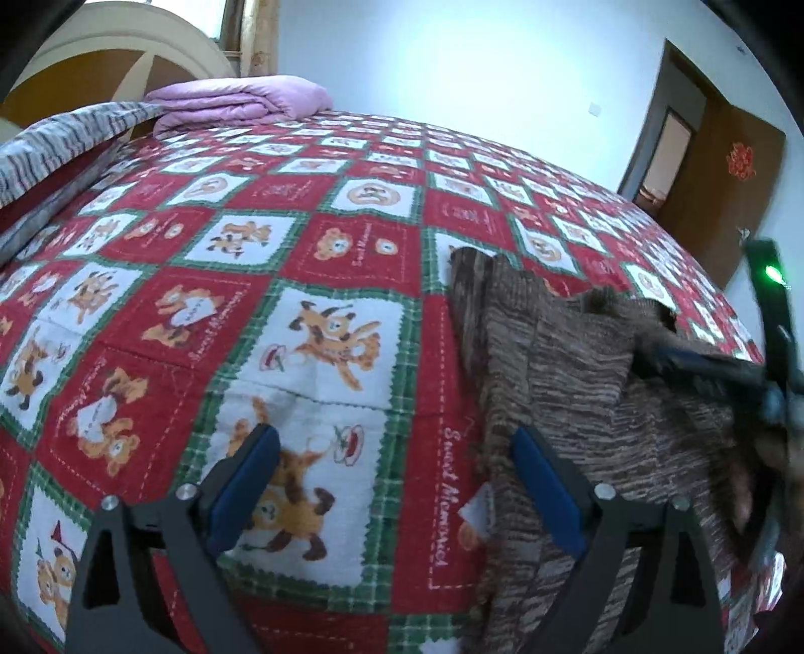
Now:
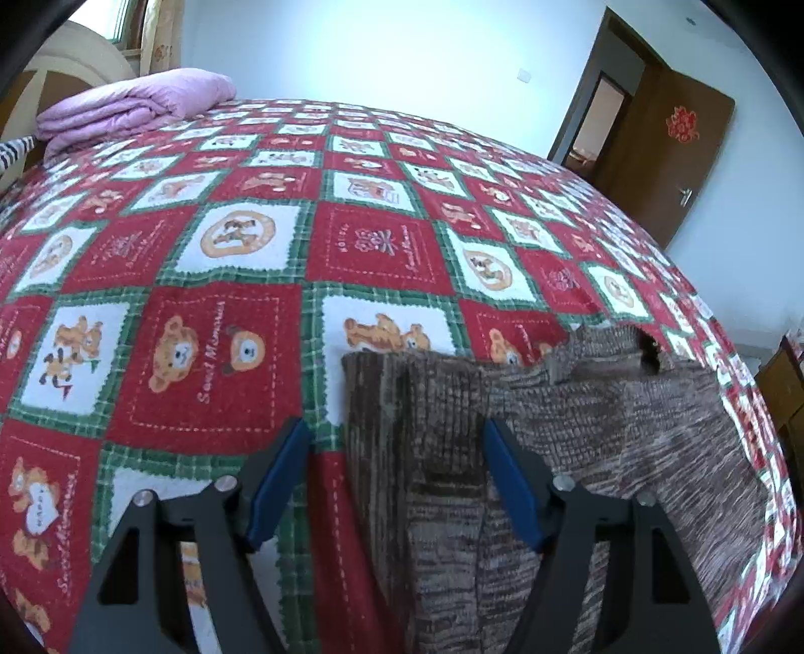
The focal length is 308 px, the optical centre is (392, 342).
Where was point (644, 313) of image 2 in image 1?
[672, 305]
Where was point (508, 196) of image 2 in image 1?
[567, 210]
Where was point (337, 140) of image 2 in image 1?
[432, 153]
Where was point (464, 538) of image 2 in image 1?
[519, 342]
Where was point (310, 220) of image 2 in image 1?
[422, 196]
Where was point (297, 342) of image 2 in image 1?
[420, 250]
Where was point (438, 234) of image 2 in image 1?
[509, 220]
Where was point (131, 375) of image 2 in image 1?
[303, 248]
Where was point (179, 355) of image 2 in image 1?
[337, 245]
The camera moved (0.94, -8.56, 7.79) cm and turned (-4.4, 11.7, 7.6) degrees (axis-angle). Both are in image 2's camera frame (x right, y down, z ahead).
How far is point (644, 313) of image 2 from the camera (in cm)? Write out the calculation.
In image 1: (672, 305)
Lens distortion: too large to triangulate
Estimated depth ≈ 26.9 cm
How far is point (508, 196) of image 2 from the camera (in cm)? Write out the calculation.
In image 1: (567, 210)
Lens distortion: too large to triangulate
Estimated depth ≈ 38.9 cm
